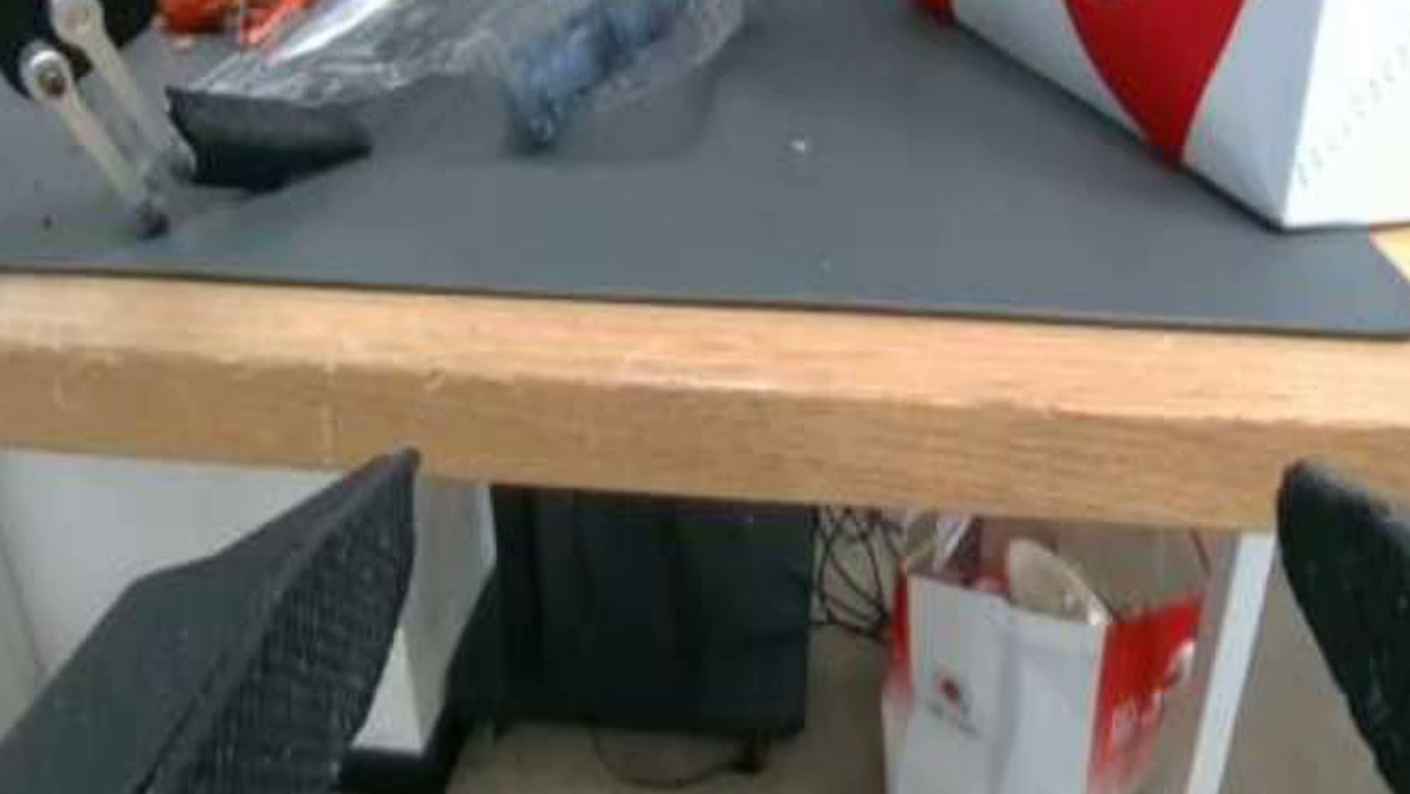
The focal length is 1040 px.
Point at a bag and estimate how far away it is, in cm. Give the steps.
Position in the image: (1021, 718)
Opposite edges: (883, 734), (1144, 772)
Apparent size = sqrt((1144 - 883)**2 + (772 - 734)**2) = 264 px
Real size ~ 26.6 cm
Depth = focal length * real size / apparent size = 1040 * 26.6 / 264 = 104.8 cm
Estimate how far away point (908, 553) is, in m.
1.09
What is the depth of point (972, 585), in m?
1.03
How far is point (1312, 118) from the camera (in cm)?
27.4
